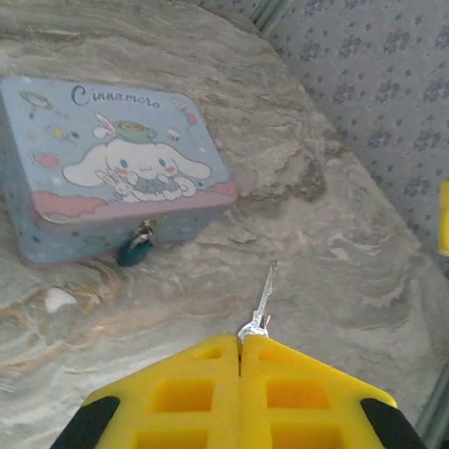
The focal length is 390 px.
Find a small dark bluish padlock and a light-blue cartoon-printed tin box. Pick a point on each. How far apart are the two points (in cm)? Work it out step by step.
Small dark bluish padlock: pixel (134, 252), depth ≈ 32.2 cm
Light-blue cartoon-printed tin box: pixel (109, 168), depth ≈ 28.8 cm
Difference in the image plane ≈ 6.6 cm
Depth difference = 32.2 − 28.8 = 3.4 cm
Straight-line distance = √(difference in the image plane² + depth difference²) = √(6.6² + 3.4²) = 7.4 cm
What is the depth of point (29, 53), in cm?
40.5
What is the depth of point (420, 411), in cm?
44.5
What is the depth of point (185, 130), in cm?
35.8
